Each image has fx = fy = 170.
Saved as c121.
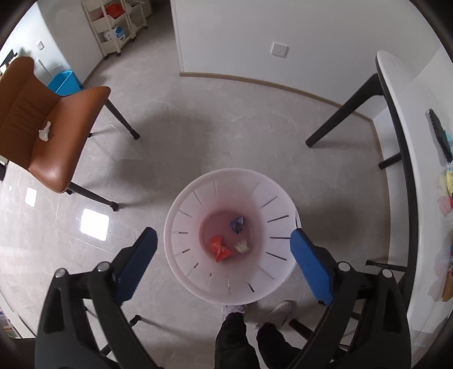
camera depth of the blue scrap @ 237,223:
53.3 cm
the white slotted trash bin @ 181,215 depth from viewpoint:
34.7 cm
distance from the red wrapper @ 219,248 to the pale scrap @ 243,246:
7.3 cm
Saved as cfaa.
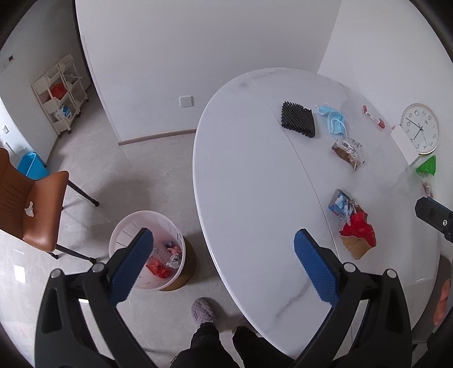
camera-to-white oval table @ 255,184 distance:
34.3 cm
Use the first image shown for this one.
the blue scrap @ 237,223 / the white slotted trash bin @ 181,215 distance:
23.4 cm
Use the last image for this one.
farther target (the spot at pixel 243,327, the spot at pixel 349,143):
the spot at pixel 243,327
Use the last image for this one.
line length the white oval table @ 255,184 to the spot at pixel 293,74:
67.6 cm
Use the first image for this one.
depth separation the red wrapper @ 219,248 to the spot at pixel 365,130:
55.8 cm
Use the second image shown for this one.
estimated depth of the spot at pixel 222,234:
28.8 cm
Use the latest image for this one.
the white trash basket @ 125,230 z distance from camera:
51.8 cm
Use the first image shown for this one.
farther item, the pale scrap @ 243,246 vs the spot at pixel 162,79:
the spot at pixel 162,79
